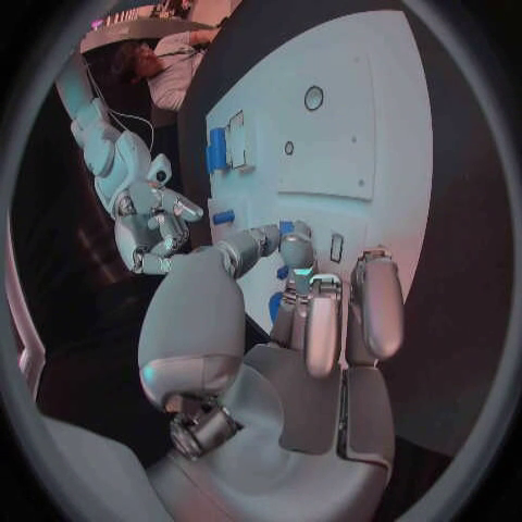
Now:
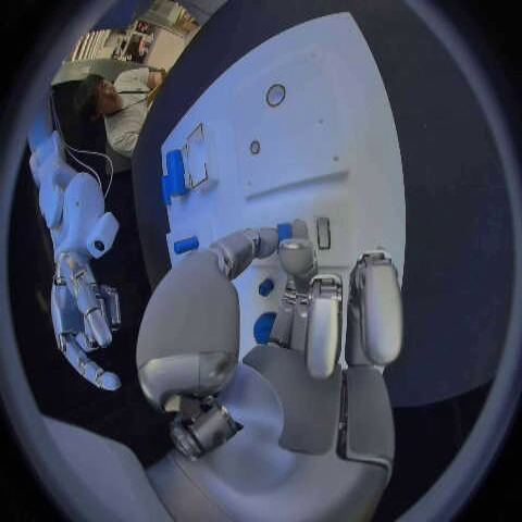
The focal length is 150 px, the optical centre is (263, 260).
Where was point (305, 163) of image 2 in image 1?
[331, 179]
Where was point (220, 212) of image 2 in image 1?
[255, 197]
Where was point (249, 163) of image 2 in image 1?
[283, 161]
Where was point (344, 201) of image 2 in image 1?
[362, 226]
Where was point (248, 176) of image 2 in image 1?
[281, 174]
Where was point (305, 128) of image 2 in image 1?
[337, 143]
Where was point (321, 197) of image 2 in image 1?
[342, 215]
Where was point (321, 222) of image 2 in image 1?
[336, 237]
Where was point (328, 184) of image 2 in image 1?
[351, 205]
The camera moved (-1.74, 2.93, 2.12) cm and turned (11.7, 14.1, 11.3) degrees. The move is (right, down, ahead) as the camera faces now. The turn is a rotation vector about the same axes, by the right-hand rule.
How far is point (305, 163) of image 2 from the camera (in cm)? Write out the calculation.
Same point in image 1: (331, 179)
Lens distortion: too large to triangulate
Depth ≈ 12.2 cm
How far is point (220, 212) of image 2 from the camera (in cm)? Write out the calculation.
Same point in image 1: (255, 197)
Lens distortion: too large to triangulate
Depth ≈ 19.2 cm
